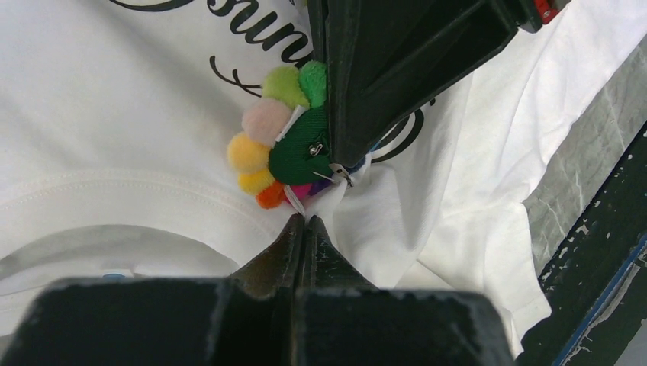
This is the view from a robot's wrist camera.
What's the camera's distance to the spot at pixel 606,158?
9.1 inches.
What's the distance from my viewpoint to the spot at pixel 47,114?
5.7 inches.
Depth check: which is nearer the camera, the spot at pixel 379,198 or the spot at pixel 265,179?
The spot at pixel 265,179.
Quick check: how far is the spot at pixel 606,158 from the spot at pixel 47,114?
13.2 inches.
Give the depth of the spot at pixel 397,154 relative to the camera.
7.3 inches.
How far away does the spot at pixel 39,262 sit from the point where this was shot?
6.0 inches.
Find the depth of the spot at pixel 326,71.
4.5 inches.
